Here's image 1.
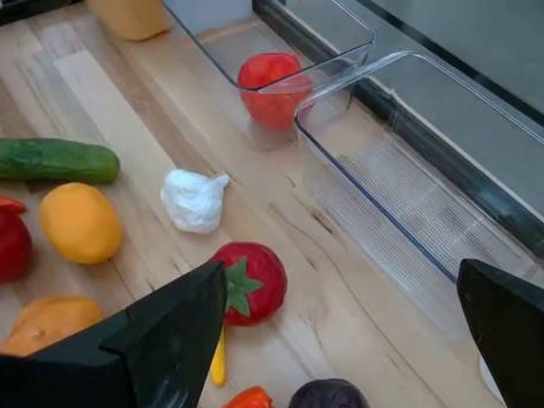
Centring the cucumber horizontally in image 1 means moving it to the right.
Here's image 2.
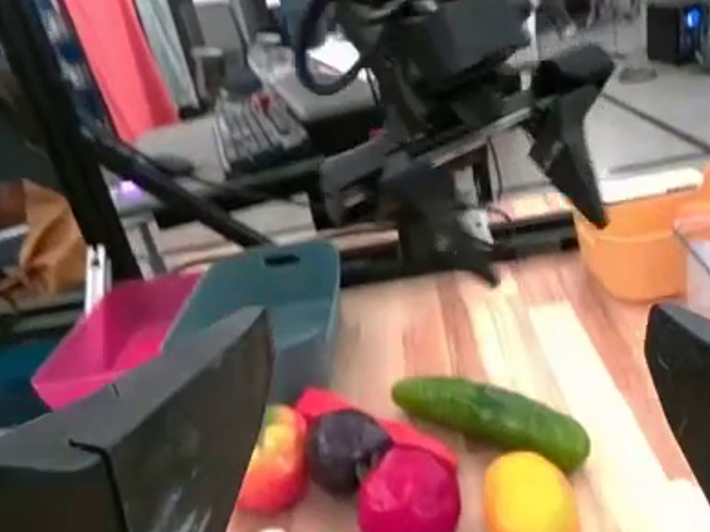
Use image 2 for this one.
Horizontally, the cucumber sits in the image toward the right.
